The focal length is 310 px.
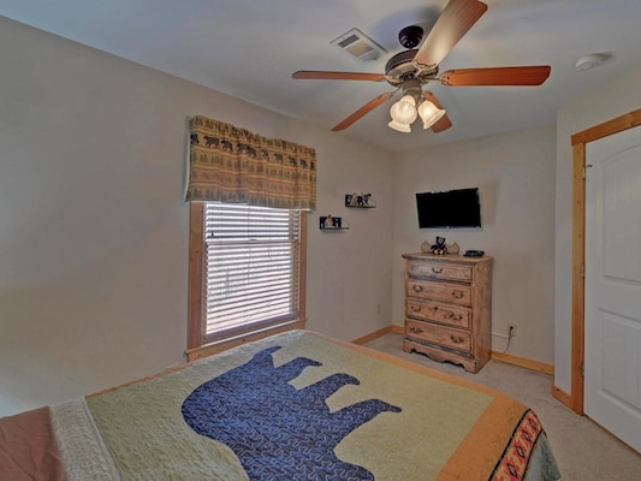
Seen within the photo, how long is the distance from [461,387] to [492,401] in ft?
0.46

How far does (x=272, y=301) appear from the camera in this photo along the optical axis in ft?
9.58

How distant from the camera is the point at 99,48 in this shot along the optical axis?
2009 millimetres

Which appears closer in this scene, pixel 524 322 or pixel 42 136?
pixel 42 136

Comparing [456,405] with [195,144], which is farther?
[195,144]

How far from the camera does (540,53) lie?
5.88ft

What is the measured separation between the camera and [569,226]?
2422mm

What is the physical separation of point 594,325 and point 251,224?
9.33 ft

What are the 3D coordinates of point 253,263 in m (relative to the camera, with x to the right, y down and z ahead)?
(-0.58, 0.20, 2.79)

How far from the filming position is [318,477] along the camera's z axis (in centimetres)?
90

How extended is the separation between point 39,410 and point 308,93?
2385 millimetres

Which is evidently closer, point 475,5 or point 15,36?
point 475,5

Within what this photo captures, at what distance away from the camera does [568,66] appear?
6.33 feet

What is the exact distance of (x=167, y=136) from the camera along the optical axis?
2296 millimetres

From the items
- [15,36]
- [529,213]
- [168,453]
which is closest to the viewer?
[168,453]

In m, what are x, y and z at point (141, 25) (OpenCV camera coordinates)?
(-0.96, -1.17, 1.78)

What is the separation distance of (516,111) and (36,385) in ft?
12.9

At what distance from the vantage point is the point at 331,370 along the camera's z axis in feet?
5.17

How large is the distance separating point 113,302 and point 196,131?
4.21ft

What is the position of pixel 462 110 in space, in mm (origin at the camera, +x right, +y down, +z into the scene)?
(1285, -1174, 2696)

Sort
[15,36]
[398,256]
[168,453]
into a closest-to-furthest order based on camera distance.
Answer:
[168,453] → [15,36] → [398,256]

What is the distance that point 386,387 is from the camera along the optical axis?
54.6 inches

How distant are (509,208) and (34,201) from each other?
3.89 meters
